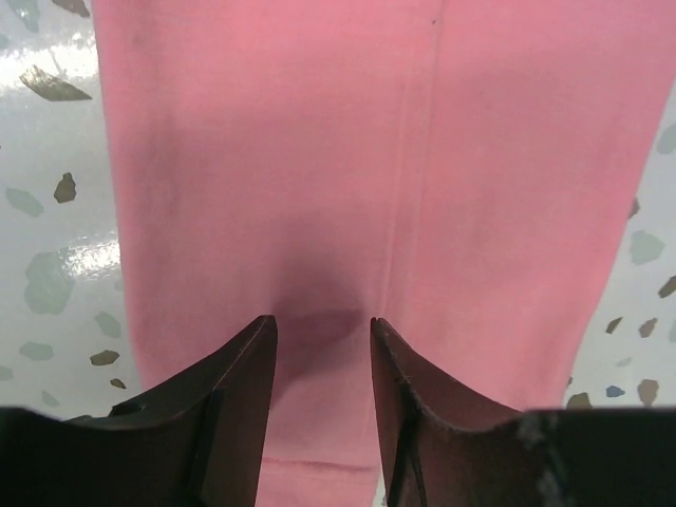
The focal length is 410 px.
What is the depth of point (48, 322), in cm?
14.7
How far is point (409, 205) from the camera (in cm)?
15.6
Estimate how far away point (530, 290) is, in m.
0.179
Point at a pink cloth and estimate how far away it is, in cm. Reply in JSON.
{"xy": [424, 164], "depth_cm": 15.1}
